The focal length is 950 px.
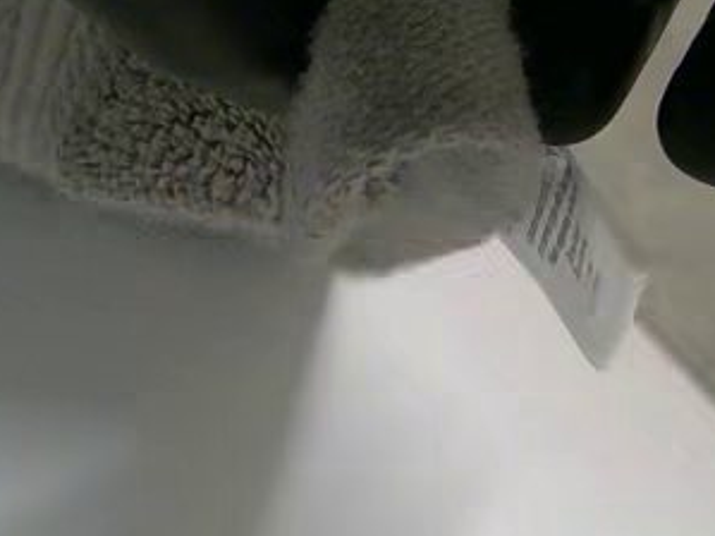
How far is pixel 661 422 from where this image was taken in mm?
530

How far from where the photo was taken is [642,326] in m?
0.610

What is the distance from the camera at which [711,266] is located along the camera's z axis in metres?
0.583

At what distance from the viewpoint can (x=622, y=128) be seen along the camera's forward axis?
1.936 feet

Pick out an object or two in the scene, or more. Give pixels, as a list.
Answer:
- towel [395, 106]
- white label [582, 254]

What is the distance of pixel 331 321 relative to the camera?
1.365ft

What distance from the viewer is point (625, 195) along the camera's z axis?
599 millimetres

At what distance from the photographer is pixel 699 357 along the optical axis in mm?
598
